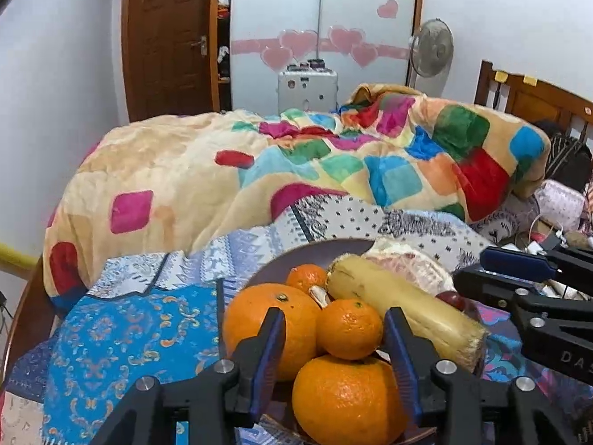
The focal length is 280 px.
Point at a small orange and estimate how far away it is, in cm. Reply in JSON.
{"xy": [350, 329], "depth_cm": 12.7}
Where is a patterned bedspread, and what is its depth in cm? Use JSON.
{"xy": [126, 341], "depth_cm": 17.7}
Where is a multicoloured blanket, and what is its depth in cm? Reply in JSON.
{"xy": [335, 167], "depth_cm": 52.8}
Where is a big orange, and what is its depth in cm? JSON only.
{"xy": [349, 404], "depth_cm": 10.9}
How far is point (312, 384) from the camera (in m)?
0.12
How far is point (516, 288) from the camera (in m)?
0.13
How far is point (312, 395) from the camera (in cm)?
11.5
